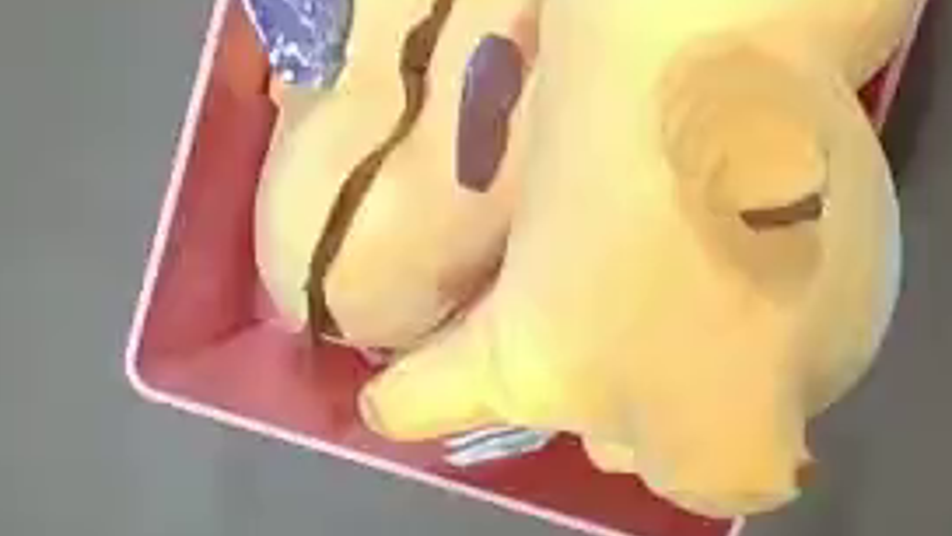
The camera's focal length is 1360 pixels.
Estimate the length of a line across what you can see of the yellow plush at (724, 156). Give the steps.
Physical size ≈ 12.5 cm
Endpoints: (537, 74), (896, 231)
Size in pixels = √((896 − 537)² + (231 − 74)²) = 392 px
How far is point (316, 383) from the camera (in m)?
0.558
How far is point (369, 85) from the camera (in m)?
0.463
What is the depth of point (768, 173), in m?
0.375
